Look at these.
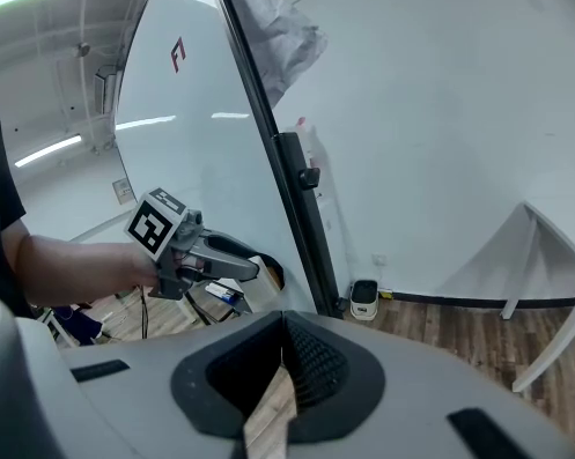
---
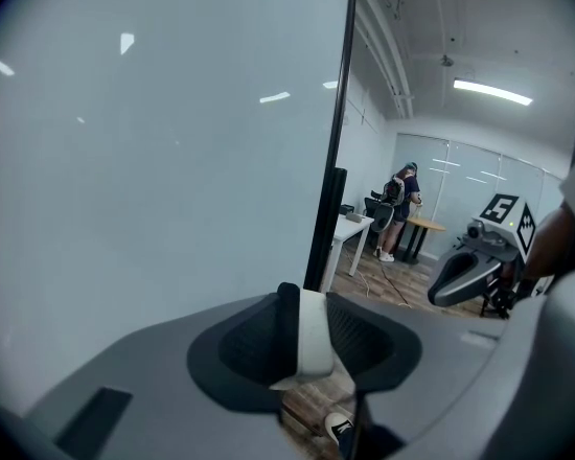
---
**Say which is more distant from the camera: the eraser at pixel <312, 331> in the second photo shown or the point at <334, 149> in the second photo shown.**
The point at <334, 149> in the second photo shown.

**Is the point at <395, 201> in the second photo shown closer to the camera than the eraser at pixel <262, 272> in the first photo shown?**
No.

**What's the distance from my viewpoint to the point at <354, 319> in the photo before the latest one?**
114.9 cm.

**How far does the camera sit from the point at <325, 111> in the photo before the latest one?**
91.7 cm.

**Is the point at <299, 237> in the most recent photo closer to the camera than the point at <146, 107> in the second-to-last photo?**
Yes.

